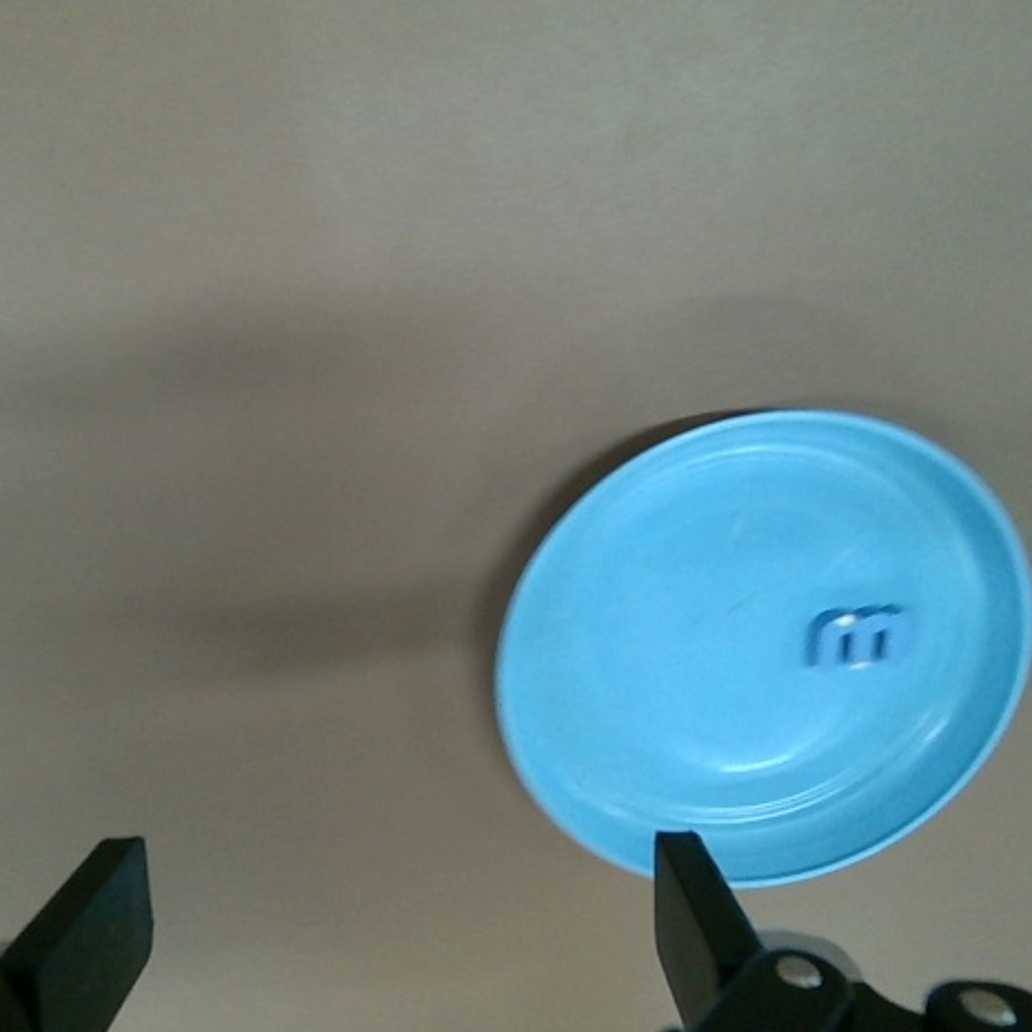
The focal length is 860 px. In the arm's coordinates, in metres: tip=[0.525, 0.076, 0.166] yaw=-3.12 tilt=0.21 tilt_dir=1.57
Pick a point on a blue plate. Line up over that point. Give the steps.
Blue plate: at (766, 649)
Going straight down, the gripper lands at: (425, 550)
Gap right in the image ≈ 0.132 m
Gap up in the image ≈ -0.042 m
Image right, in the arm's axes = (cos(yaw), sin(yaw)) = (cos(-3.12), sin(-3.12)) = (-1.000, -0.022)
Image up, in the arm's axes = (-sin(yaw), cos(yaw)) = (0.022, -1.000)
Move = gap right * image right + gap up * image up = 0.132 * (-1.000, -0.022) + (-0.042) * (0.022, -1.000) = (-0.133, 0.039) m
Target = tip + move = (0.525, 0.076) + (-0.133, 0.039) = (0.392, 0.115) m
Length of the move = sqrt((-0.133)^2 + 0.039^2) = 0.139 m
Already lined up (within 0.02 m)? 0.139 >= 0.02, so no
